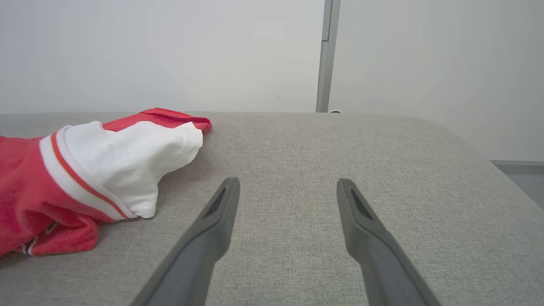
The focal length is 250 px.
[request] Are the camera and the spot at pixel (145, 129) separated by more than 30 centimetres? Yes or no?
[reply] no
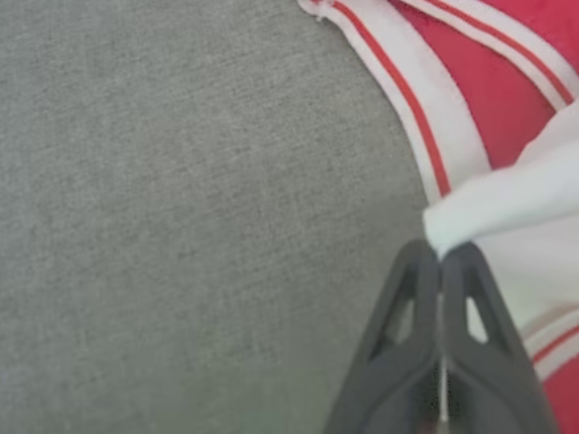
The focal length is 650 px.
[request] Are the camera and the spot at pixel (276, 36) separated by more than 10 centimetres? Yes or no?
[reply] yes
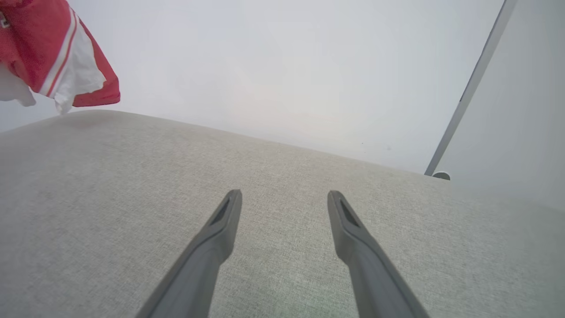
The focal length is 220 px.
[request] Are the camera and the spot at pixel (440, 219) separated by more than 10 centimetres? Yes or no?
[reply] yes
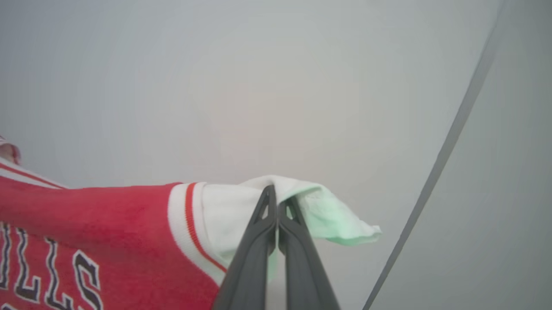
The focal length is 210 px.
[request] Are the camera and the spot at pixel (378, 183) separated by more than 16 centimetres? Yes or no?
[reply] yes
